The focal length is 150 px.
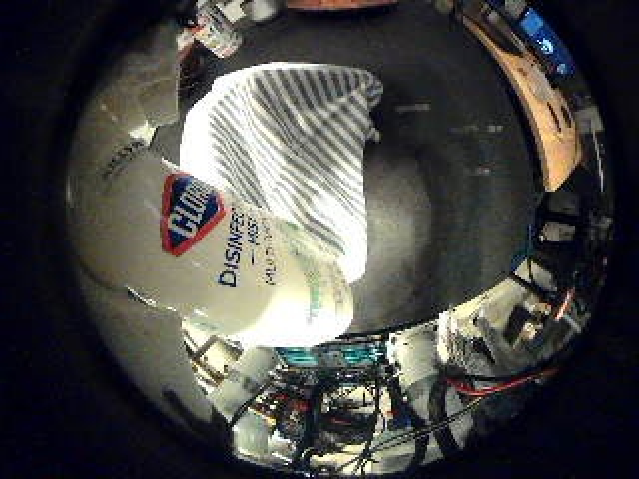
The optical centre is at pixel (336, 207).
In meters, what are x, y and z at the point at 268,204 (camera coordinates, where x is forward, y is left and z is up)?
(0.185, 0.092, -0.003)

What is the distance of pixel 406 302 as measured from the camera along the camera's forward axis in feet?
0.613

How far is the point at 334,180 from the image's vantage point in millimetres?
157

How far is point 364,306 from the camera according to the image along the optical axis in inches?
7.65

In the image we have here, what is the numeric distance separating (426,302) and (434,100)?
30.2 cm

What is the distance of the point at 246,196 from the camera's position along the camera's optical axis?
0.180 meters

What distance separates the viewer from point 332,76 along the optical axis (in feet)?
0.402

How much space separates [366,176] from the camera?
185 mm

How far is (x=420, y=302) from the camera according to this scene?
0.603 feet

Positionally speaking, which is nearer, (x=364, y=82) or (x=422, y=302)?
(x=364, y=82)

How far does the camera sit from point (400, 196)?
182 mm

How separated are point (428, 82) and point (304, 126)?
20.2 cm

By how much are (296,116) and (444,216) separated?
0.709ft

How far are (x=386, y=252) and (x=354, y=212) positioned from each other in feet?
0.254

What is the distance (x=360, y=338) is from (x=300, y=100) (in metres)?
0.401

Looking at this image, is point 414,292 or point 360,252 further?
point 414,292

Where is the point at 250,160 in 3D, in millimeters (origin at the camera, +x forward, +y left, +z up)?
(182, 120, 56)

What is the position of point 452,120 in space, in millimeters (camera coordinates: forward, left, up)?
(166, -163, 118)

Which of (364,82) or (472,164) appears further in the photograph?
(472,164)

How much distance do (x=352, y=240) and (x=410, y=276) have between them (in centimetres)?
10.9

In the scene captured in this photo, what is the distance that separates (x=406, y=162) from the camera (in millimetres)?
179
